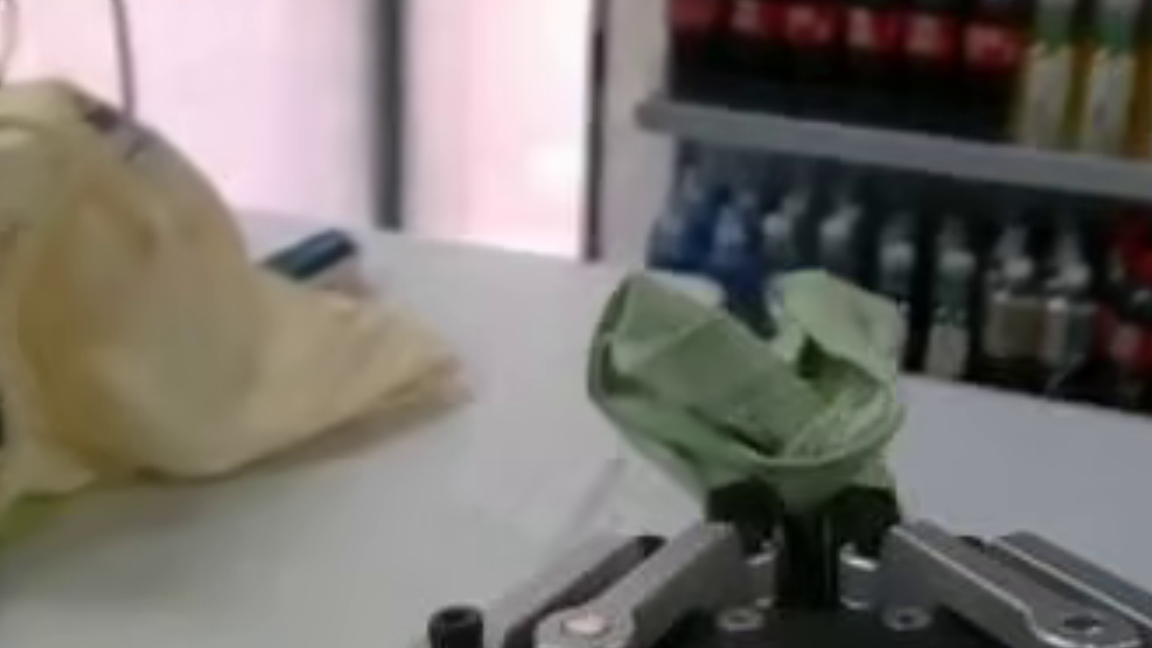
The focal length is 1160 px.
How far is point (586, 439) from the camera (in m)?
0.532
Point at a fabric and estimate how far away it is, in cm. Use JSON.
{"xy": [173, 366], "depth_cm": 46.8}
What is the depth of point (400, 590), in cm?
42.5
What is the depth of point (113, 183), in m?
0.472
